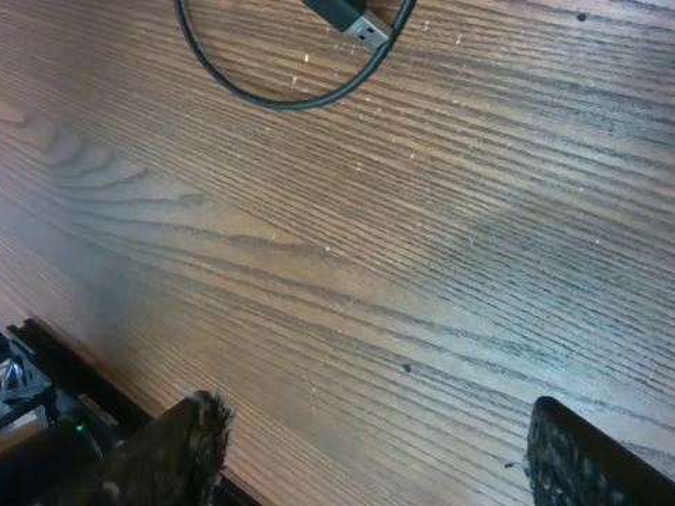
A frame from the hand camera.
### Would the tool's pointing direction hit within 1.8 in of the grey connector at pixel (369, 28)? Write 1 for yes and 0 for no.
0

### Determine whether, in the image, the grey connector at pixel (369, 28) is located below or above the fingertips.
above

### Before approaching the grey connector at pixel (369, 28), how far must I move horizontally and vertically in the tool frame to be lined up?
0.2 in left and 3.0 in up

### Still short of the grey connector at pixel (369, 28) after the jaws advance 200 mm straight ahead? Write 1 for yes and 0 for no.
0

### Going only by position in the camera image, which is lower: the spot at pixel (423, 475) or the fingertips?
the spot at pixel (423, 475)

